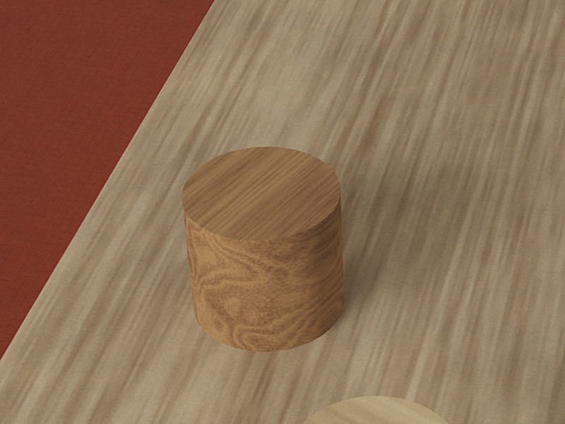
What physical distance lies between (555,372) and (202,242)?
118 millimetres

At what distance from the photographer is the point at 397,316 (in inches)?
21.47

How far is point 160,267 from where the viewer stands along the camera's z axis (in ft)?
1.877

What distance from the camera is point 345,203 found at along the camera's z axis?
59.7cm

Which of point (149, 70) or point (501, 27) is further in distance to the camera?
point (149, 70)

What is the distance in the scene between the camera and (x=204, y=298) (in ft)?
1.751

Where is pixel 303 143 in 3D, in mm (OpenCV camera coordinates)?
(8, -26, 628)

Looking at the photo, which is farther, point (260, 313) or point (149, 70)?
point (149, 70)

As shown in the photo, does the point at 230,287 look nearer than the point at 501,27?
Yes

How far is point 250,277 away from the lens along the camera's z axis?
1.695 ft

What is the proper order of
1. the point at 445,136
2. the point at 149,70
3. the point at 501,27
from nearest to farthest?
1. the point at 445,136
2. the point at 501,27
3. the point at 149,70

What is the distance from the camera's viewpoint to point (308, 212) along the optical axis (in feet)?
1.699

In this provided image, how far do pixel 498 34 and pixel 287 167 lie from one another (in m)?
0.181

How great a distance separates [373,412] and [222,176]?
0.548ft

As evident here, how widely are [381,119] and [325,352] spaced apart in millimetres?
135

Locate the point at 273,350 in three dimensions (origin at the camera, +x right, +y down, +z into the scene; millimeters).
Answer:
(-3, 45, 534)

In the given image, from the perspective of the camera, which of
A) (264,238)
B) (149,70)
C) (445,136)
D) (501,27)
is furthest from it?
(149,70)

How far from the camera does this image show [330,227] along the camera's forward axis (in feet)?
1.705

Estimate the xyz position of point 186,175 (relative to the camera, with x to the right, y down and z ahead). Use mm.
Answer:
(-36, -13, 615)

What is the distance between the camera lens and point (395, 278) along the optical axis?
0.561 metres

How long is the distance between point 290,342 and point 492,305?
69 millimetres

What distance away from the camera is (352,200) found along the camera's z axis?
59.8 cm

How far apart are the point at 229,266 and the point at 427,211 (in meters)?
0.102
